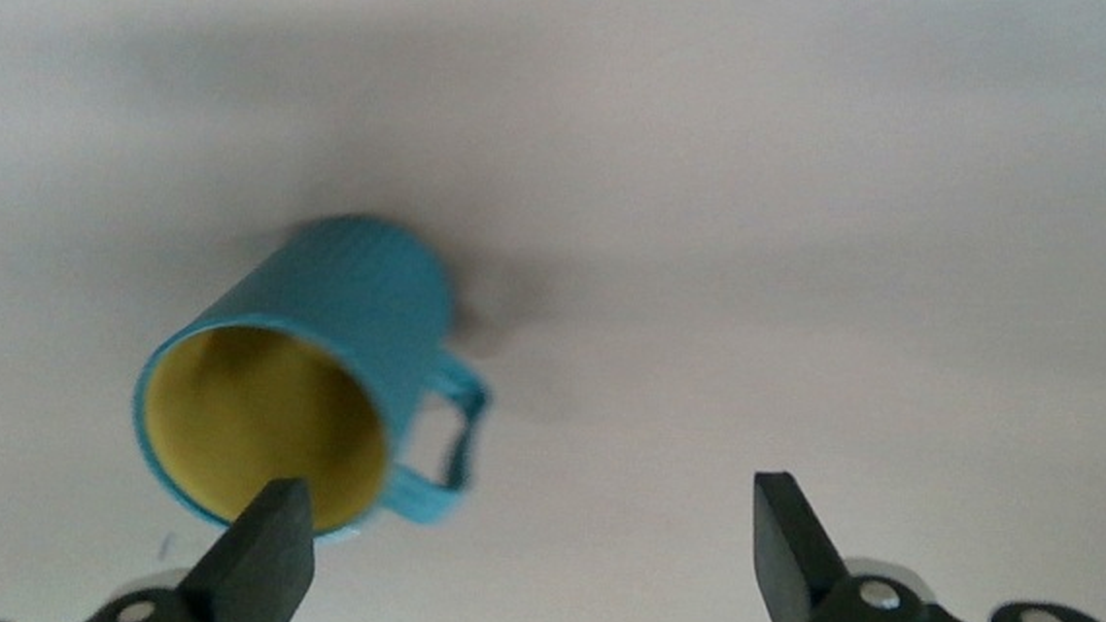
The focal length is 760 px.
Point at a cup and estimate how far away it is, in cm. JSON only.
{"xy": [300, 376], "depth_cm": 27.6}
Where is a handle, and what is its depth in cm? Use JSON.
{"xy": [416, 498], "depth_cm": 27.5}
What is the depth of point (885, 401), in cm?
31.5
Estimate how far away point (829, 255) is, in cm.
29.5
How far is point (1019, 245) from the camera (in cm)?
29.0
